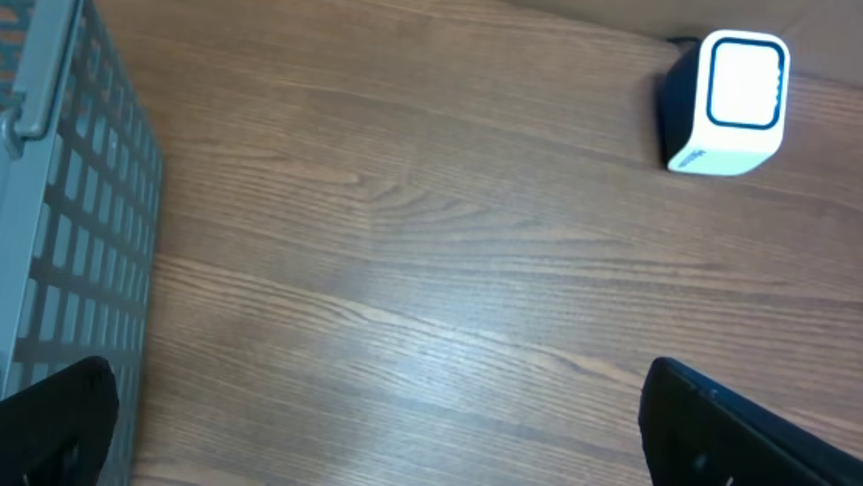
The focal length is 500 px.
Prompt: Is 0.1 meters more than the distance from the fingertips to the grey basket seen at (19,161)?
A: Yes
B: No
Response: B

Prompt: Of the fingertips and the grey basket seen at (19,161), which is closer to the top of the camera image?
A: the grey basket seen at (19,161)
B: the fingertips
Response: A

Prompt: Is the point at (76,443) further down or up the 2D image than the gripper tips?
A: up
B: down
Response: B

